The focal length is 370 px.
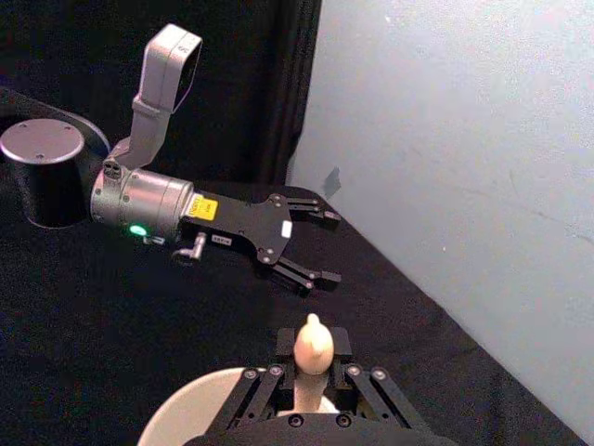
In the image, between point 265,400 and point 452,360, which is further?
point 452,360

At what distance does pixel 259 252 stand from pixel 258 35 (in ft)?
2.285

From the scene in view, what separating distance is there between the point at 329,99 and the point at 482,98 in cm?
40.2

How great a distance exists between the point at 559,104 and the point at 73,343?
1.778ft

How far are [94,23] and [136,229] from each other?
1.997 ft

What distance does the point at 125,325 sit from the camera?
14.54 inches

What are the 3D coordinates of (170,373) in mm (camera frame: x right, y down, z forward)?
(-113, 136, 329)

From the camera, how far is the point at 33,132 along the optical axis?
29.4 centimetres

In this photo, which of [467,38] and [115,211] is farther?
[467,38]

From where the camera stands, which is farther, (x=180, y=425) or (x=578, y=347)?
(x=578, y=347)

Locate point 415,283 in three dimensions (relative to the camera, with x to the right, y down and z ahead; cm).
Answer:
(18.4, 9.3, 55.9)

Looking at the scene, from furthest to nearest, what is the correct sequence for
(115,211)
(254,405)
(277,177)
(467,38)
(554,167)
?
(277,177) → (467,38) → (554,167) → (115,211) → (254,405)

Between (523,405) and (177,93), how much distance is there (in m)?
0.438

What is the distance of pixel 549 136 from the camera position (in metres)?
0.392

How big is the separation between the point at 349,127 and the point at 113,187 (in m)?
0.536

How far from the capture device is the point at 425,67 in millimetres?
556

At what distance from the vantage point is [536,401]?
38.4cm

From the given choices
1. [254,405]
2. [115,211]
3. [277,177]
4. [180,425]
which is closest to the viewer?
[254,405]

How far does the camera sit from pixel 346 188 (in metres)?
0.751

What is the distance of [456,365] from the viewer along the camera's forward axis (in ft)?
1.353

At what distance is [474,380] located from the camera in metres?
0.396

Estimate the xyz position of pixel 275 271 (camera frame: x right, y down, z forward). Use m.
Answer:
(-0.017, 0.042, 0.316)

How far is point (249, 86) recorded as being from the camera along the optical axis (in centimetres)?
87.8
